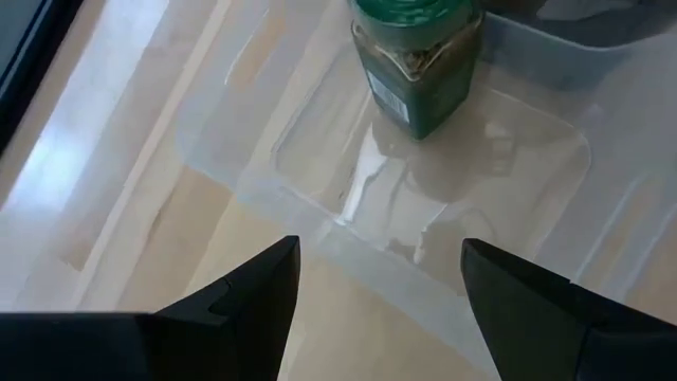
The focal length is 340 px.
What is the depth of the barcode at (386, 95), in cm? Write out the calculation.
Actual size ≈ 2.8 cm
Endpoints: (368, 79), (408, 115)
Size in the image = sqrt((408 - 368)^2 + (115 - 79)^2) = 54 px
Distance = focal length * actual size / size in the image = 340 * 2.8 / 54 = 17.6 cm
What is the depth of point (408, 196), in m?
0.22
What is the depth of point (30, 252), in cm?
28.8
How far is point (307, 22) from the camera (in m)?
0.26
